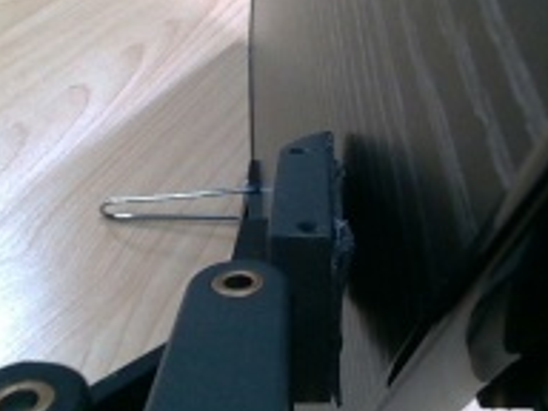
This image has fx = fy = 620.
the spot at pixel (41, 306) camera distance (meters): 0.261
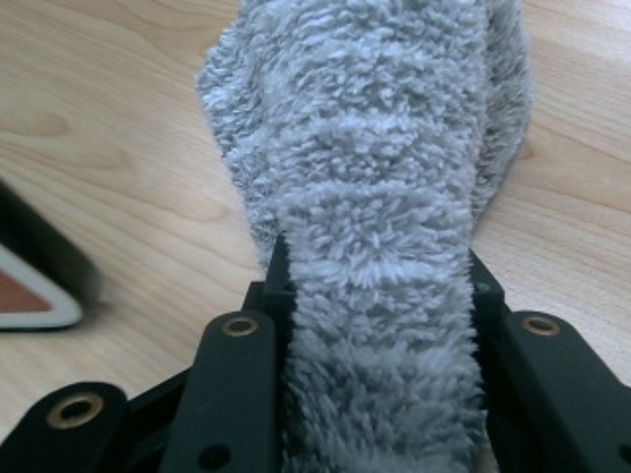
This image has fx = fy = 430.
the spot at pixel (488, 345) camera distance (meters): 0.075
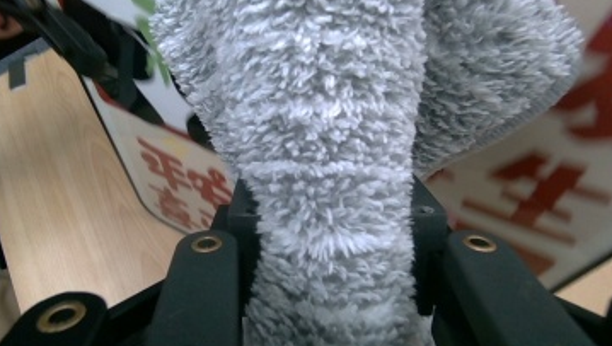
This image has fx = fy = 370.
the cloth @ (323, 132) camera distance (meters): 0.068
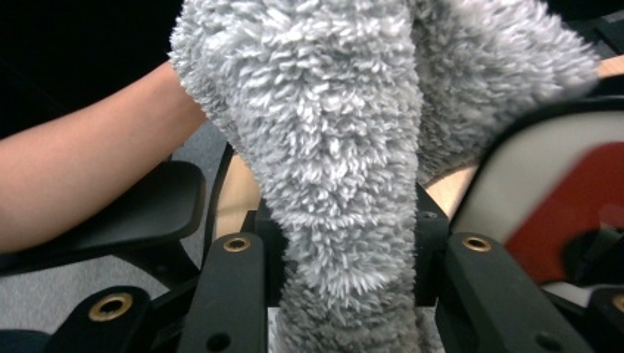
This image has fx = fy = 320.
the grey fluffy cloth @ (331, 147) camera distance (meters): 0.068
